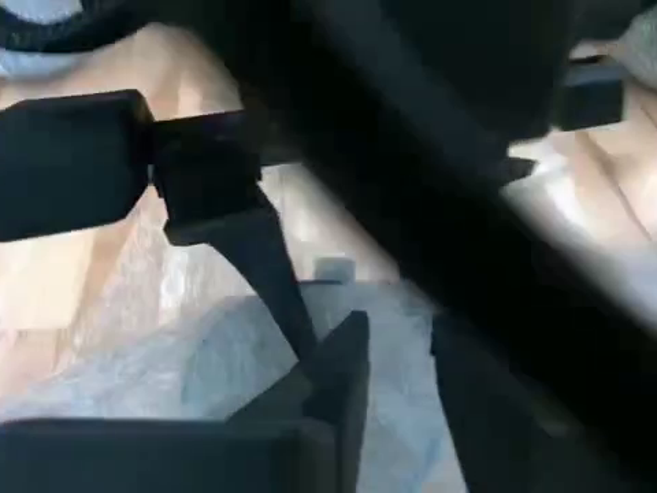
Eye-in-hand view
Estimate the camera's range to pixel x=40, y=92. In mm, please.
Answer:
358 mm
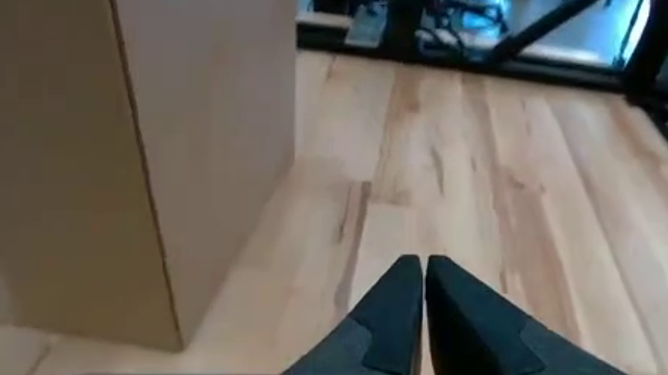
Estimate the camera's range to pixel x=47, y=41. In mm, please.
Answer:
187 mm
